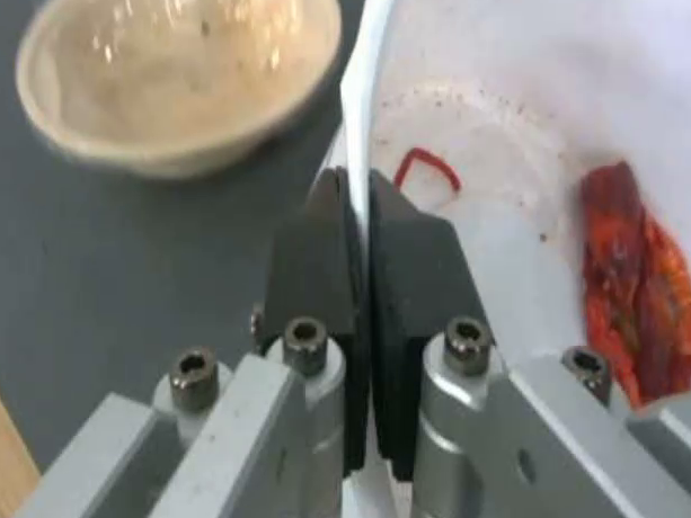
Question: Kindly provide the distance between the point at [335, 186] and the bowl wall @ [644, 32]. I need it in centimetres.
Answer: Close to 14.8 cm.

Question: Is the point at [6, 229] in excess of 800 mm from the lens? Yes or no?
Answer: no

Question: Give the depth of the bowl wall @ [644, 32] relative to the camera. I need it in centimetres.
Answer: Close to 20.6 cm.

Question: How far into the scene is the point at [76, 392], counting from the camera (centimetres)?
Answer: That's 32.8 cm.

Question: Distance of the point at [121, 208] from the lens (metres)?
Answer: About 0.374 m.

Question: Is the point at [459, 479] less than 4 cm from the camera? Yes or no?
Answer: no

